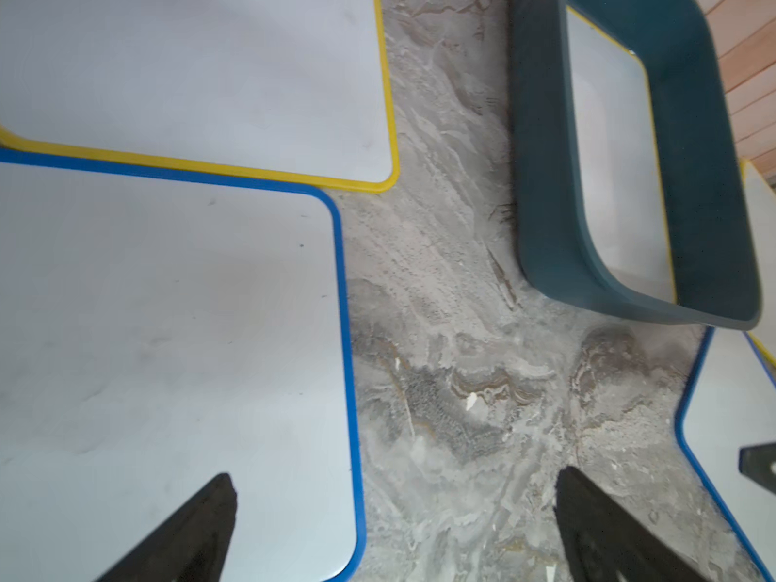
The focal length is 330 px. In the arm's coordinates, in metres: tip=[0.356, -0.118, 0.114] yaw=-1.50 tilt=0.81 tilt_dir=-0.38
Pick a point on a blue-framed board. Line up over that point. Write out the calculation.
Blue-framed board: pixel (141, 328)
Going straight down, the gripper lands at: (321, 436)
Error right in the image ~ -0.090 m
Error up in the image ~ 0.051 m
Image right, in the arm's axes = (cos(yaw), sin(yaw)) = (cos(-1.50), sin(-1.50)) = (0.071, -0.997)
Image up, in the arm's axes = (-sin(yaw), cos(yaw)) = (0.997, 0.071)
Move = error right * image right + error up * image up = -0.090 * (0.071, -0.997) + 0.051 * (0.997, 0.071) = (0.044, 0.093) m
Target = tip + move = (0.356, -0.118) + (0.044, 0.093) = (0.400, -0.025) m
Distance to move = sqrt(0.044**2 + 0.093**2) = 0.103 m
Lined up before moving (within 0.02 m)? 0.103 >= 0.02, so no
